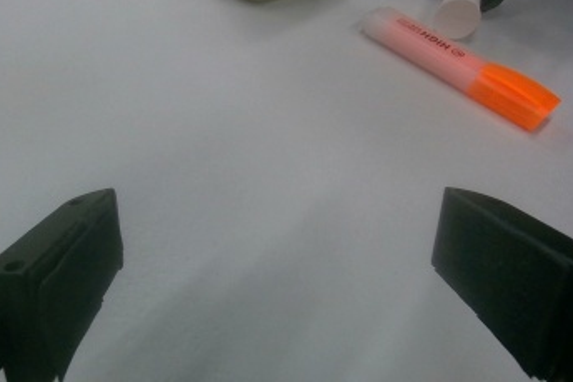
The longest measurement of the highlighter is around 0.118 meters.
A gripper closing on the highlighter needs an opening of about 0.021 meters.
